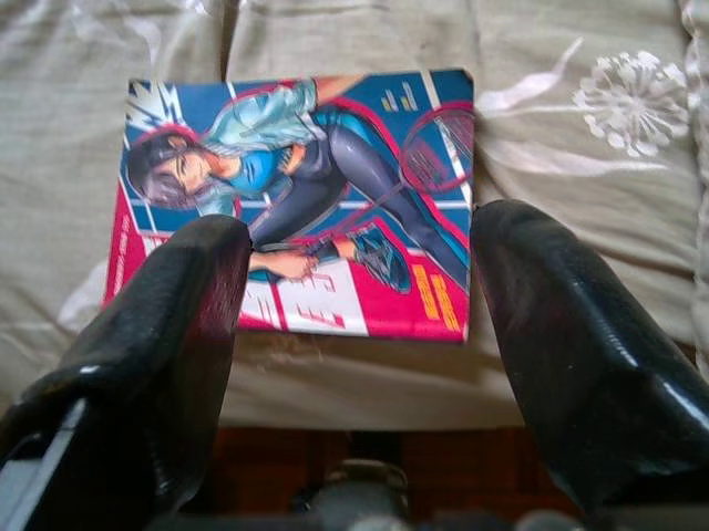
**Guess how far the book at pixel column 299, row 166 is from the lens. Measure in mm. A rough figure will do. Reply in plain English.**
The photo places the book at pixel column 299, row 166 at a depth of 254 millimeters.

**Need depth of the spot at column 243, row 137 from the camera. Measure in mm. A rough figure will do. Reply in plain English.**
The z-distance from the camera to the spot at column 243, row 137 is 262 millimeters.

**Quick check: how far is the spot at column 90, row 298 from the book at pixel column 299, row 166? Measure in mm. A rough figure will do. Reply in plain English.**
distance from the spot at column 90, row 298 to the book at pixel column 299, row 166 is roughly 153 millimeters

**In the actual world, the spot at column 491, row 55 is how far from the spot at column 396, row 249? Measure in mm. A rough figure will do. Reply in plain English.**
The estimated distance from the spot at column 396, row 249 to the spot at column 491, row 55 is 130 millimeters.

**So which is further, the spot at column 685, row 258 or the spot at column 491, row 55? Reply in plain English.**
Between the spot at column 685, row 258 and the spot at column 491, row 55, the one lying at greater depth is the spot at column 491, row 55.

